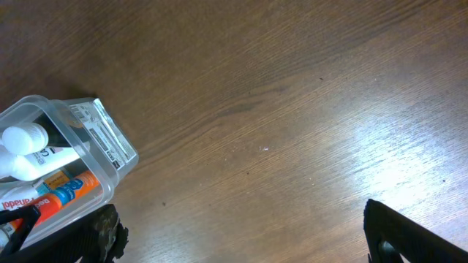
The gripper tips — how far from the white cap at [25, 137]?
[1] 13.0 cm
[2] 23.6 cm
[2]

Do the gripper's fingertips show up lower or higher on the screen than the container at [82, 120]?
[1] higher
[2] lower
[2]

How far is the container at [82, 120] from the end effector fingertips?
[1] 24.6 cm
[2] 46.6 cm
[1]

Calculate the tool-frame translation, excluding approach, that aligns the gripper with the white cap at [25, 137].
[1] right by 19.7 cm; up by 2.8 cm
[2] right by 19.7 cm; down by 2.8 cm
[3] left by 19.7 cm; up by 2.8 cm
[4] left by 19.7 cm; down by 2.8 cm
[4]

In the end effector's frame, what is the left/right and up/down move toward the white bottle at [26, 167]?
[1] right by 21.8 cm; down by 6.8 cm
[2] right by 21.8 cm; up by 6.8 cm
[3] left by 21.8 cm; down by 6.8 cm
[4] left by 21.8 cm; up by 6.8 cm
[3]

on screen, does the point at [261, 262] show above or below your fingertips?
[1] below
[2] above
[1]

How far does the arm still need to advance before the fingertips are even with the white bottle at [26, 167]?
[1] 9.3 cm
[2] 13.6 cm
[2]

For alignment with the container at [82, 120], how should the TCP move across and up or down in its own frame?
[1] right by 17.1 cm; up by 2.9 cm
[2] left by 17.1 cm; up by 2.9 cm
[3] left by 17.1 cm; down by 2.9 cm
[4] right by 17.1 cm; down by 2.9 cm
[3]

